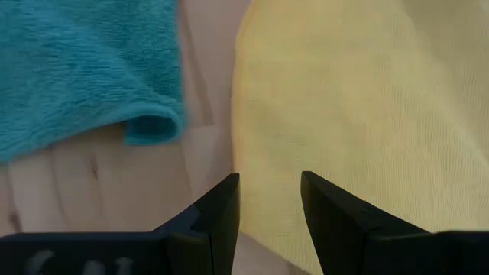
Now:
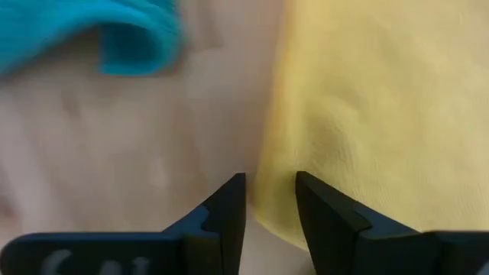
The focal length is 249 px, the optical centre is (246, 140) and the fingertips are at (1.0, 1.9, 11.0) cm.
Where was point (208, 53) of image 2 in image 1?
[204, 128]
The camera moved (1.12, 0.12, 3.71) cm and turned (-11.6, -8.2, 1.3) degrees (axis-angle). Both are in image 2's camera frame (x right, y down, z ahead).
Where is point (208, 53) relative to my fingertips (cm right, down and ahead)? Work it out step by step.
Same point in image 1: (204, 128)
Lens distortion: small
Corrected for the turn = (204, 128) rotated by (11.6, 8.2, -1.3) degrees = (239, 77)
Shift in x = 239 - 208 = 31 px
Pixels from centre = 239 - 246 = -7 px
Depth = (focal length * move right - pixels from centre * move ahead) / shift = (249 * 1.12 - (-7) * 3.71) / 31 = (278.88 - (-25.97)) / 31 = 304.85 / 31 = 9.8 cm
Right of the camera = (x - centre x) * depth / focal length = (208 - 246) * 9.8 / 249 = -1.5 cm
Down from the camera = (y - centre y) * depth / focal length = (53 - 140) * 9.8 / 249 = -3.4 cm
From the fingertips = (right, down, depth) - fingertips = (-1.5, -3.4, 9.8) - (1.0, 1.9, 11.0) = (-2.5, -5.3, -1.2) cm
Between the fingers? no
